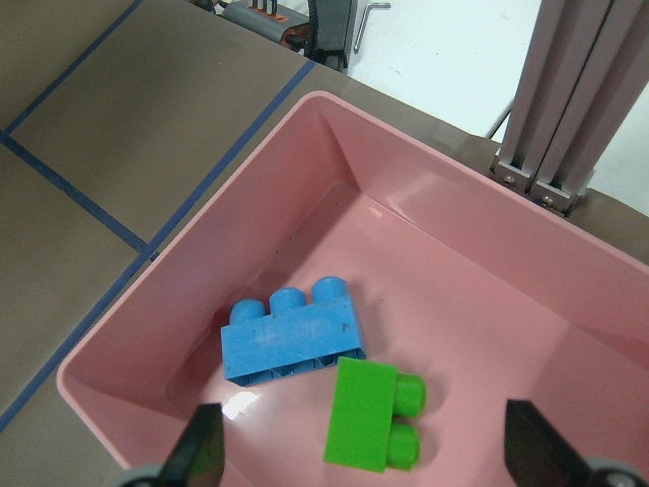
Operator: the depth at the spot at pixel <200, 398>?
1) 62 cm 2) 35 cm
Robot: 2
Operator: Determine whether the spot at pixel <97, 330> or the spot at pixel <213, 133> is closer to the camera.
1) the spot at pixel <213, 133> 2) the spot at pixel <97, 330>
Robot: 2
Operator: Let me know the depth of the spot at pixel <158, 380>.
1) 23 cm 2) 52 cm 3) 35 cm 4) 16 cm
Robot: 3
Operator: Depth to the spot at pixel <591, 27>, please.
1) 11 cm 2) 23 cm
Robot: 2
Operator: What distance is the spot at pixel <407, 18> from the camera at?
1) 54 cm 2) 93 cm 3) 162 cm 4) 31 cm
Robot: 1
